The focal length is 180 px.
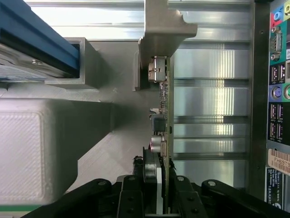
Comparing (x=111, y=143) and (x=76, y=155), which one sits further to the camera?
(x=111, y=143)

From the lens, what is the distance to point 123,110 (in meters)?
0.186

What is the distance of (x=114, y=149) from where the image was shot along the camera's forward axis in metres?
0.187

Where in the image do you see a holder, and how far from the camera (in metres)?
(92, 68), 0.161 metres

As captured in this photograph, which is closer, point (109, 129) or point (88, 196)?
point (88, 196)

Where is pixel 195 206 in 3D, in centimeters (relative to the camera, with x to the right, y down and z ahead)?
(2.2, 4.2, 7.8)

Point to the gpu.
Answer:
(166, 104)

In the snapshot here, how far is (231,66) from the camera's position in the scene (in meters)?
0.190

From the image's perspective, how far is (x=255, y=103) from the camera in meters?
0.175

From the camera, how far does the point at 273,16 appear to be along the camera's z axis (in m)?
0.165

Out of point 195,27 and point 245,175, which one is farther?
point 245,175

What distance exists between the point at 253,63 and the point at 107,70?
14.6cm

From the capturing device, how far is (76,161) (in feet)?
0.199

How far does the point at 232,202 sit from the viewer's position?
0.289 feet

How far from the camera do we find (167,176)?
0.361 feet

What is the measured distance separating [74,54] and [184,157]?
0.147m

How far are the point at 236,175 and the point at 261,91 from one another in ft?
0.305

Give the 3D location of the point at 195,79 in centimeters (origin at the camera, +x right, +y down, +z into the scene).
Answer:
(5.5, -3.4, 19.1)

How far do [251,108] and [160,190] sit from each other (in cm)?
13.0
